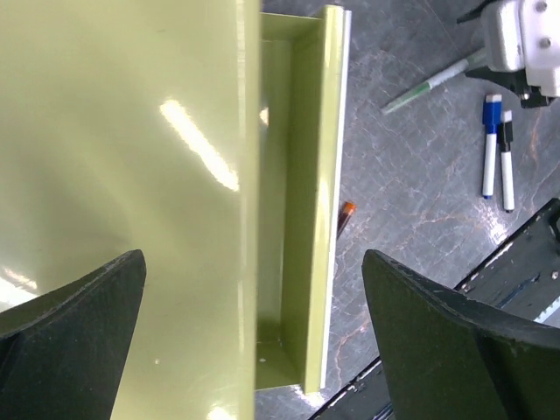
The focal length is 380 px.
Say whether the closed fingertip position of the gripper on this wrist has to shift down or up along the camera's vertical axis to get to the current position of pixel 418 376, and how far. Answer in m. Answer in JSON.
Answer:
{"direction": "down", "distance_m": 0.024}

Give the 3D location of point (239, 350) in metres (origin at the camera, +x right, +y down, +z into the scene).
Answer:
(-0.021, 0.071, 0.190)

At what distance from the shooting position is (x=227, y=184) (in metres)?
0.170

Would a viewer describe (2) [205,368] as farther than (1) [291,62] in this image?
No

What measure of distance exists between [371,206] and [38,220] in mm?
321

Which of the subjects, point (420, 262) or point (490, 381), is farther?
point (420, 262)

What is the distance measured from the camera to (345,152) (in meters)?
0.379

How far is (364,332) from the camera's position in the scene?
0.429 metres

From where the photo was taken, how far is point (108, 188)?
147 mm

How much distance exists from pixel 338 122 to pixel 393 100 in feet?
0.604

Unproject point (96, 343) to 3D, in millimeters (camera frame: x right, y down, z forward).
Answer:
(-50, 36, 100)

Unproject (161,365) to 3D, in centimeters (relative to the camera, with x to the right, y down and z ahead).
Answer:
(-5.5, 7.2, 17.2)

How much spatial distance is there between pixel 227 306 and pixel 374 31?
303 mm

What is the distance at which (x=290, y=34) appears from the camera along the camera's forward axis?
233 millimetres

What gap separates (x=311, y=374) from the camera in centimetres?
25.2

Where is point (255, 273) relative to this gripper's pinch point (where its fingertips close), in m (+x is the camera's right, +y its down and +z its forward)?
(-0.002, 0.012, 0.040)

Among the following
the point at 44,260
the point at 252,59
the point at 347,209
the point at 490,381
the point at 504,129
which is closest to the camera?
the point at 490,381

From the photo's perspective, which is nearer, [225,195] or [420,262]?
[225,195]

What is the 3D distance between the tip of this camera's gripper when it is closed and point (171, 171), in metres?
0.051

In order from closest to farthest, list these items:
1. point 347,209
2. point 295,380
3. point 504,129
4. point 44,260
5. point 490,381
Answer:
1. point 490,381
2. point 44,260
3. point 295,380
4. point 347,209
5. point 504,129

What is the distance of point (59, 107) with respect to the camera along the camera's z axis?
0.134 meters

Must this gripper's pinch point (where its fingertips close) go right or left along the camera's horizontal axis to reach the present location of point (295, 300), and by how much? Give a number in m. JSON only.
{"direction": "right", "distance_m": 0.021}

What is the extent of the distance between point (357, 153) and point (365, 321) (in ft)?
0.613

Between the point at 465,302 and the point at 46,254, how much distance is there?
145 mm

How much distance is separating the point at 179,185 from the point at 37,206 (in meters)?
0.055

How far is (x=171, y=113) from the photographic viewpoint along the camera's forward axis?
0.153m

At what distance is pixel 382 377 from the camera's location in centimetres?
44.9
